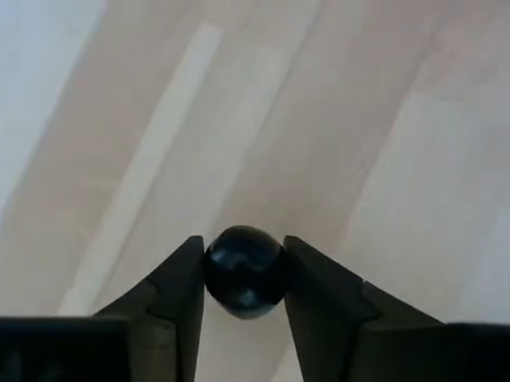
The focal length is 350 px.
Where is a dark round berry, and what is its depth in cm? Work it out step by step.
Location: (243, 270)
Edge pixels: (215, 239), (278, 302)
Size in pixels = sqrt((278 - 215)^2 + (302 - 239)^2) = 89 px
Physical size: about 2.3 cm
Distance from the camera = focal length * physical size / size in pixels = 350 * 2.3 / 89 = 9.0 cm
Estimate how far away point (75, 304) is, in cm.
14.7
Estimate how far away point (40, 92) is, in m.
0.160
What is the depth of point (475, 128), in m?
0.132
